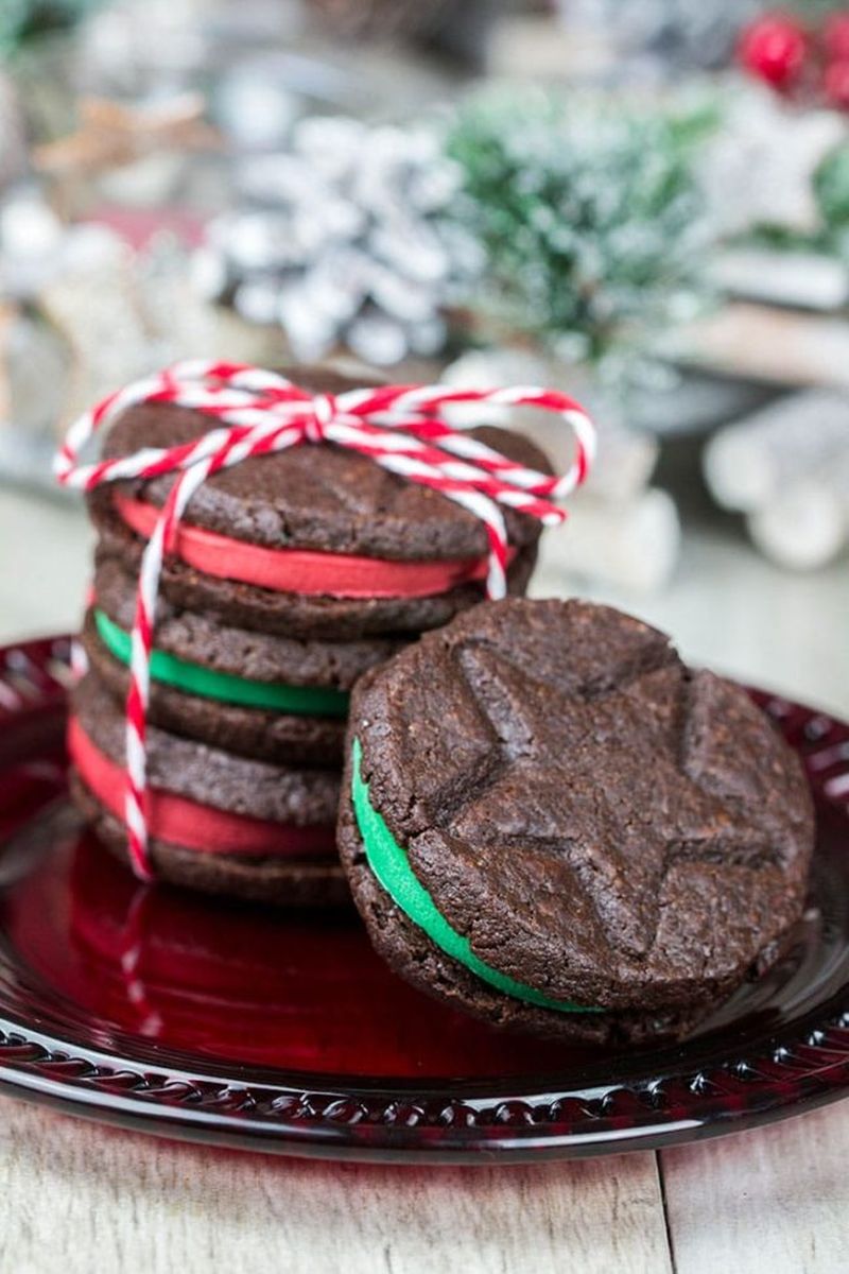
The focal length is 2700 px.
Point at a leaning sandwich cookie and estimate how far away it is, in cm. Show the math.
Position in the image: (568, 822)
Edges: (354, 719), (790, 929)
Apparent size = sqrt((790 - 354)**2 + (929 - 719)**2) = 484 px
True size ~ 5.8 cm
Distance from the camera = focal length * true size / apparent size = 2700 * 5.8 / 484 = 32.4 cm
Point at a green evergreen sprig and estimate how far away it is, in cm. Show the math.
Position in the image: (582, 216)
Edges: (508, 90), (653, 336)
Apparent size = sqrt((653 - 508)**2 + (336 - 90)**2) = 286 px
True size ~ 5.5 cm
Distance from the camera = focal length * true size / apparent size = 2700 * 5.5 / 286 = 51.9 cm
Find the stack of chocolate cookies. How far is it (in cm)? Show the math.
Position in the image: (263, 644)
Edges: (153, 871), (351, 384)
Apparent size = sqrt((351 - 153)**2 + (871 - 384)**2) = 526 px
True size ~ 6.9 cm
Distance from the camera = focal length * true size / apparent size = 2700 * 6.9 / 526 = 35.4 cm
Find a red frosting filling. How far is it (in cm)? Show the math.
Position in the image: (301, 565)
Edges: (119, 515), (485, 575)
Apparent size = sqrt((485 - 119)**2 + (575 - 515)**2) = 371 px
True size ~ 4.8 cm
Distance from the camera = focal length * true size / apparent size = 2700 * 4.8 / 371 = 34.9 cm
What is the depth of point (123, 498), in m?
0.36
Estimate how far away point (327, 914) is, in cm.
36.7
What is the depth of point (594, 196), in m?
0.51
